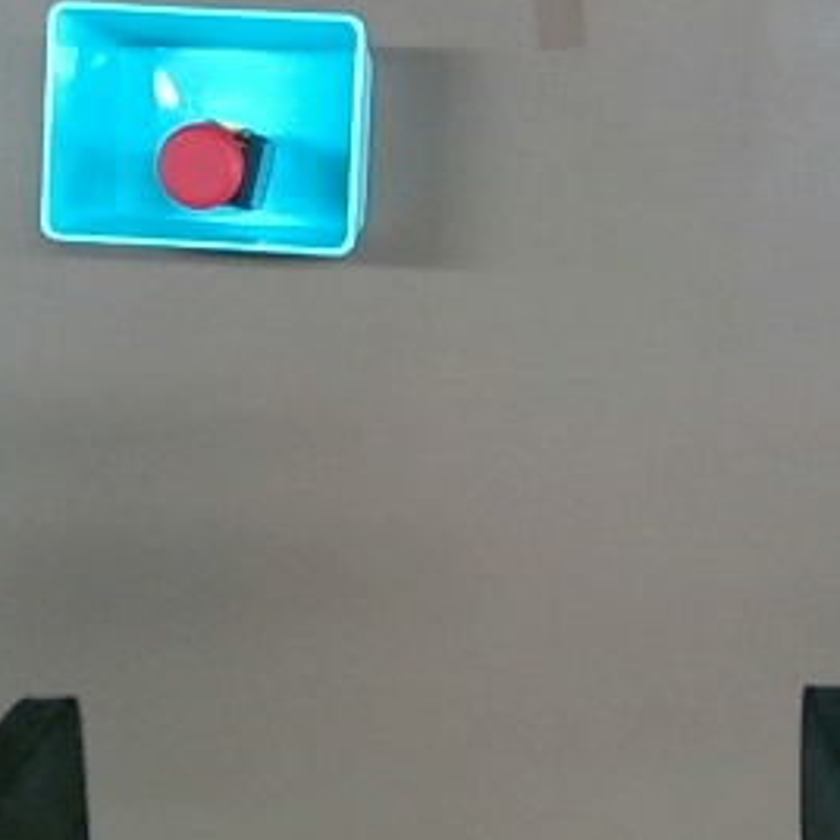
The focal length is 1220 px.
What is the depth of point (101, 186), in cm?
59.8
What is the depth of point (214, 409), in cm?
62.2
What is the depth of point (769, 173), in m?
0.611
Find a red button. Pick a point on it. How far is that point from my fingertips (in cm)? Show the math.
Where the fingertips would meet: pixel (450, 720), depth ~ 16.4 cm
Red button: pixel (199, 167), depth ~ 53.6 cm
Ahead = object depth - fingertip depth = 53.6 - 16.4 = 37.2 cm
Right of the fingertips ~ -13.4 cm
Down from the fingertips ~ -10.4 cm
Total distance = sqrt(ahead**2 + right**2 + down**2) = sqrt(37.2**2 + (-13.4)**2 + (-10.4)**2) = 40.9 cm
